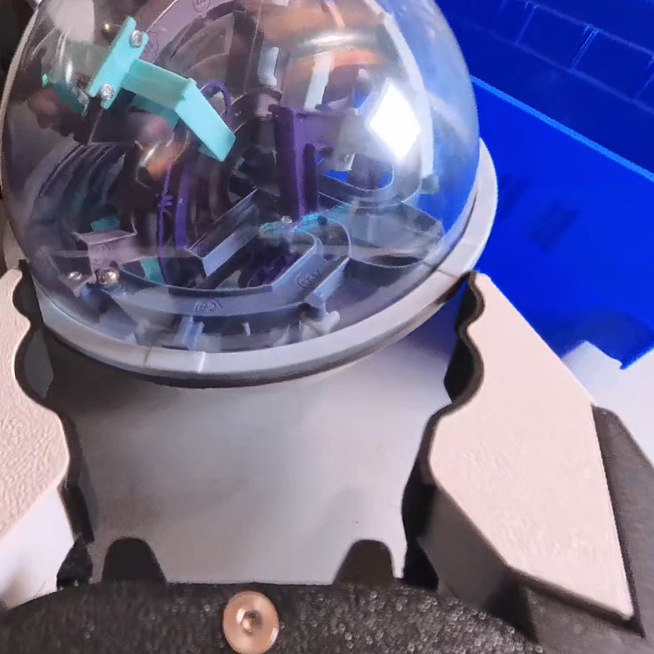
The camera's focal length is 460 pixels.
Query: Is the spot at pixel <41, 105> farther from the camera than the spot at pixel <625, 614>, or is it the other way around?
A) the spot at pixel <41, 105>
B) the spot at pixel <625, 614>
Result: A) the spot at pixel <41, 105>
Query: distance camera the spot at pixel <145, 2>
A) 7.2 inches
B) 3.9 inches
C) 2.1 inches
Result: B) 3.9 inches
Query: between the spot at pixel <250, 137> and the spot at pixel <436, 336> which is further from camera
A) the spot at pixel <250, 137>
B) the spot at pixel <436, 336>
Result: B) the spot at pixel <436, 336>
Query: distance from the spot at pixel <41, 105> to the spot at pixel <436, 336>?
A) 4.4 inches
B) 7.8 inches
C) 13.8 inches
Result: B) 7.8 inches
Query: Determine whether the spot at pixel <433, 528> or the spot at pixel <362, 500> is closer to the camera.
A) the spot at pixel <433, 528>
B) the spot at pixel <362, 500>
Result: A) the spot at pixel <433, 528>
Query: The spot at pixel <145, 2> from the spot at pixel <433, 528>, distance?
A) 9.9 inches
B) 20.0 inches
C) 4.9 inches
D) 2.4 inches
Result: C) 4.9 inches
